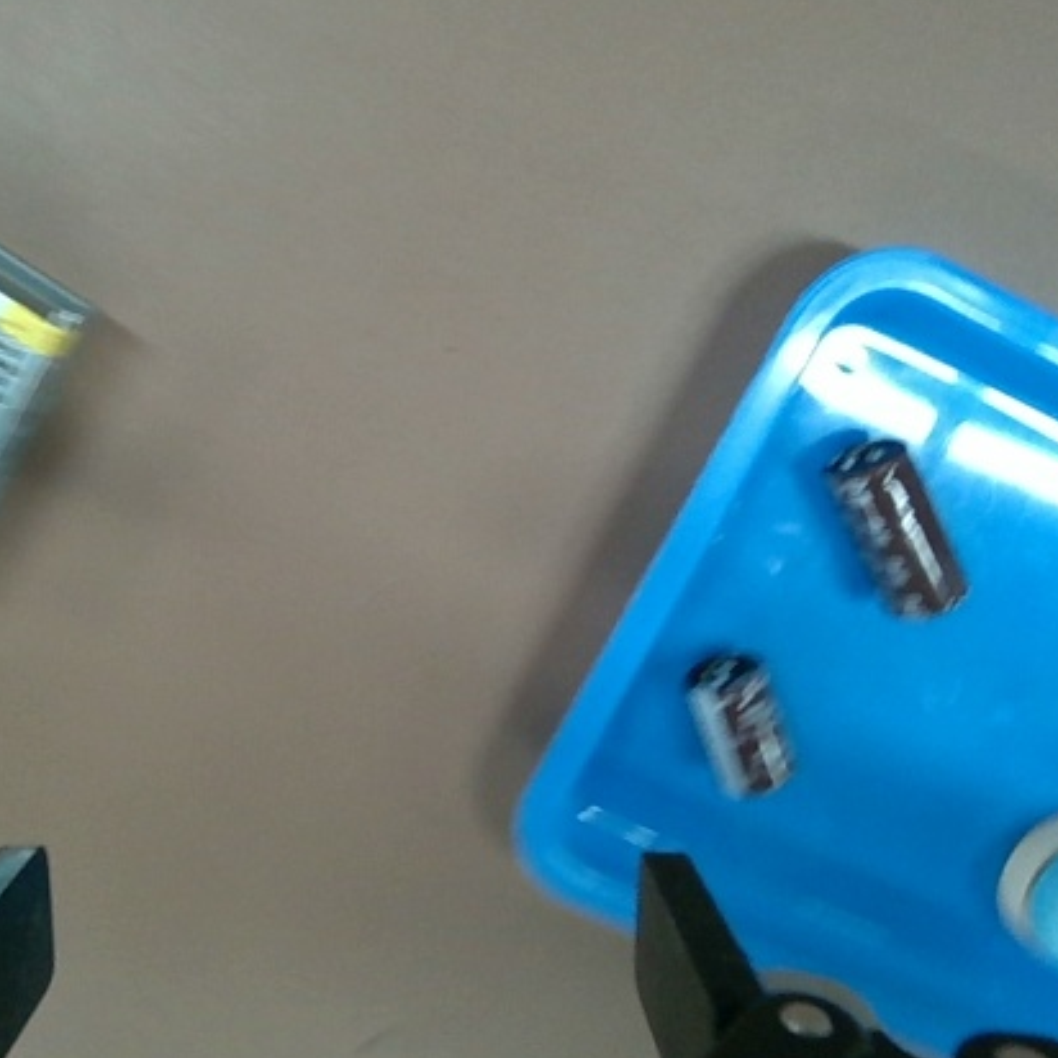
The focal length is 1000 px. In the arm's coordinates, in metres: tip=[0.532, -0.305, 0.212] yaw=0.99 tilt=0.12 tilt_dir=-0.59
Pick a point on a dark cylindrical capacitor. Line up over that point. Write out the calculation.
Dark cylindrical capacitor: at (874, 478)
Going straight down, the gripper lands at: (378, 571)
Gap right in the image ≈ 0.171 m
Gap up in the image ≈ 0.037 m
Image right, in the arm's axes = (cos(yaw), sin(yaw)) = (cos(0.99), sin(0.99)) = (0.549, 0.836)
Image up, in the arm's axes = (-sin(yaw), cos(yaw)) = (-0.836, 0.549)
Move = gap right * image right + gap up * image up = 0.171 * (0.549, 0.836) + 0.037 * (-0.836, 0.549) = (0.063, 0.163) m
Target = tip + move = (0.532, -0.305) + (0.063, 0.163) = (0.595, -0.142) m
Distance to move = sqrt(0.063^2 + 0.163^2) = 0.175 m
Lined up to begin with (within 0.02 m)? 0.175 >= 0.02, so no
